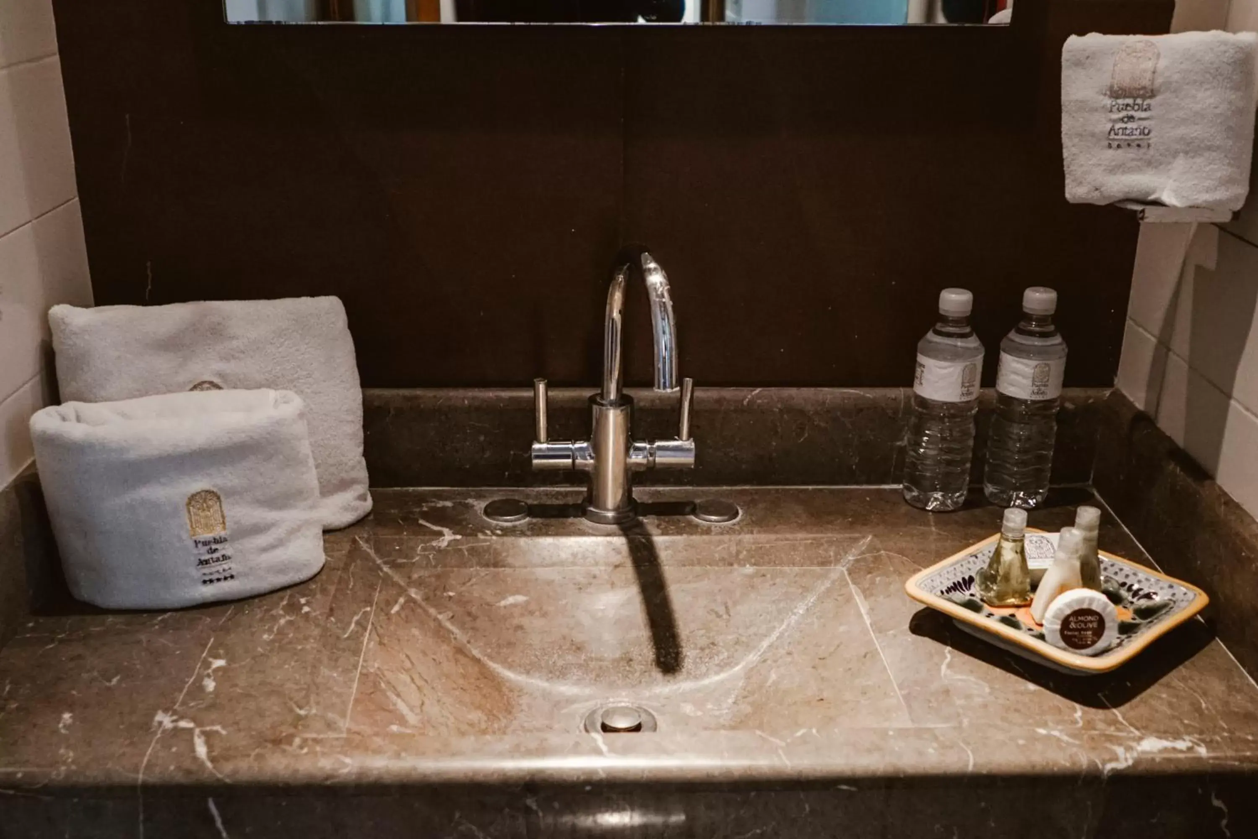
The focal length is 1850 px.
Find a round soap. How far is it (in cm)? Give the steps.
Pixel: (1081, 621)
Edge pixels: (1044, 618), (1117, 625)
Apparent size = √((1117 − 1044)² + (625 − 618)²) = 73 px
Actual size ≈ 5.5 cm
Distance from the camera = focal length × actual size / apparent size = 1850 × 5.5 / 73 = 139.4 cm
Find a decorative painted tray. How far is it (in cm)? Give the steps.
Pixel: (1020, 630)
Edge pixels: (905, 590), (1204, 608)
Apparent size = √((1204 − 905)² + (608 − 590)²) = 300 px
Actual size ≈ 23.8 cm
Distance from the camera = focal length × actual size / apparent size = 1850 × 23.8 / 300 = 146.8 cm
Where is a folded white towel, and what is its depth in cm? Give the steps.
Pixel: (229, 363)
Edge pixels: (48, 315), (360, 410)
Apparent size = √((360 − 48)² + (410 − 315)²) = 326 px
Actual size ≈ 27.9 cm
Distance from the camera = focal length × actual size / apparent size = 1850 × 27.9 / 326 = 158.3 cm
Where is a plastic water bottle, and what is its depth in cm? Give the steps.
Pixel: (945, 407)
Edge pixels: (932, 509), (957, 288)
Apparent size = √((957 − 932)² + (509 − 288)²) = 222 px
Actual size ≈ 20.0 cm
Distance from the camera = focal length × actual size / apparent size = 1850 × 20.0 / 222 = 166.7 cm
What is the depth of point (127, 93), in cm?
158.5
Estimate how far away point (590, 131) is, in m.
1.612
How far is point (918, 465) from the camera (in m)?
1.696
